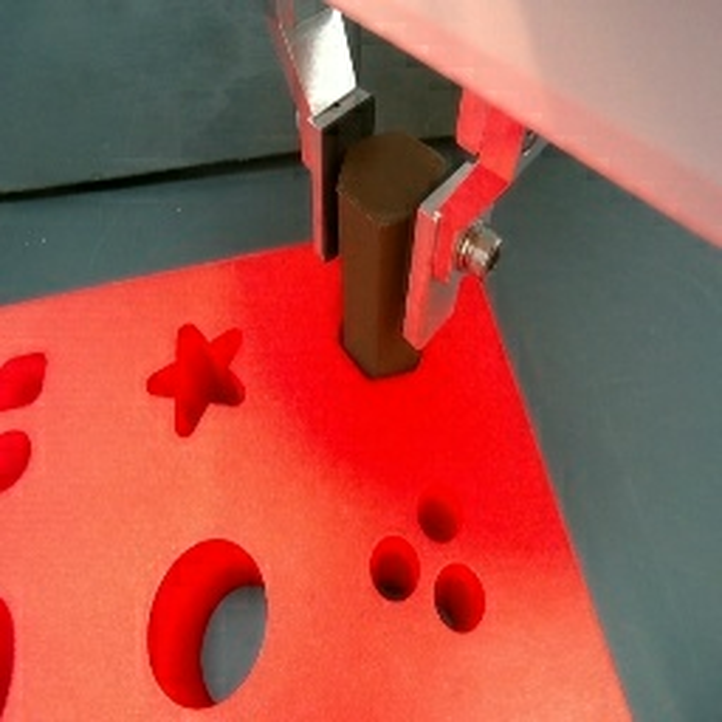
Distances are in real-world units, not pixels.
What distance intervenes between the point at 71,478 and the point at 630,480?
0.731 ft

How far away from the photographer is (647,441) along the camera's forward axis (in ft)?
0.66

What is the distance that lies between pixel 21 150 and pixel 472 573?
316 millimetres

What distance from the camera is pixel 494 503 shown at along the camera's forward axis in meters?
0.14

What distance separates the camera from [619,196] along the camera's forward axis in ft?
0.88

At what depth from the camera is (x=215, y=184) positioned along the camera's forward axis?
0.28 meters

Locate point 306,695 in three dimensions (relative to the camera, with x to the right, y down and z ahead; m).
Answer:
(-0.013, 0.068, 0.120)

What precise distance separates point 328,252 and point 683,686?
0.17 metres

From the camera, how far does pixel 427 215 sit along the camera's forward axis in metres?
0.11

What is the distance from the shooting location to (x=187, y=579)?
146 millimetres

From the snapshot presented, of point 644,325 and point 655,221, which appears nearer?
point 644,325

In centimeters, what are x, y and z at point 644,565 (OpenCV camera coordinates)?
(11.9, 6.2, 17.9)

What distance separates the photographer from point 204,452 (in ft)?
0.49

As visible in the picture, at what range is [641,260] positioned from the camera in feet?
0.81

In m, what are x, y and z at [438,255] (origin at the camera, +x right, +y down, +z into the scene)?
(0.022, -0.021, 0.113)

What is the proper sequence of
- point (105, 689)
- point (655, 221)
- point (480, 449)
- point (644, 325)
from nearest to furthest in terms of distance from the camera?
point (105, 689)
point (480, 449)
point (644, 325)
point (655, 221)

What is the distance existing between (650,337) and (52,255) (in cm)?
33.6

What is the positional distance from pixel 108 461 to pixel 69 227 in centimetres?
17.5

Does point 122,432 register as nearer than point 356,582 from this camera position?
No

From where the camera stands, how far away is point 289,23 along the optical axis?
0.12 meters

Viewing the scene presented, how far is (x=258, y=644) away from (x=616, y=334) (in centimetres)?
20.3

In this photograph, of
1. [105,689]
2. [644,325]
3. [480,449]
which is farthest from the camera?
[644,325]
